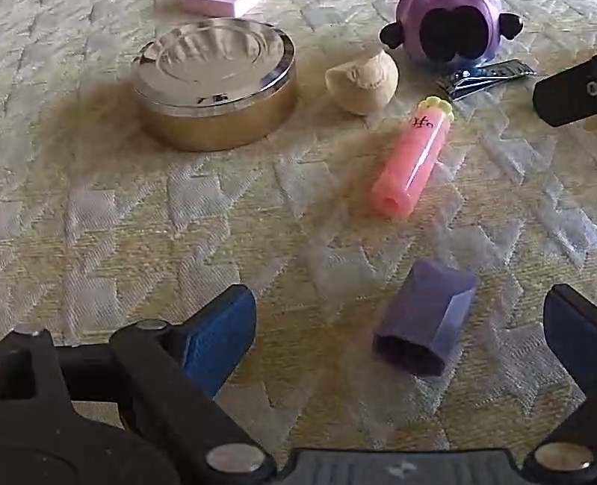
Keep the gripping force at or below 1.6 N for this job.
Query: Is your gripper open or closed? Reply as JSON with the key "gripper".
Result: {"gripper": "open"}
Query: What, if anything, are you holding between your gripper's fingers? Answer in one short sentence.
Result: I am not holding anything.
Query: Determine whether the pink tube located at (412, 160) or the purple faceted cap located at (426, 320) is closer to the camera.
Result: The purple faceted cap is the nearer one.
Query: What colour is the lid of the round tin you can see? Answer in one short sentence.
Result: The lid of the round tin is silver.
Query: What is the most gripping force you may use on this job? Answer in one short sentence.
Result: The most gripping force I may use is 1.6 N.
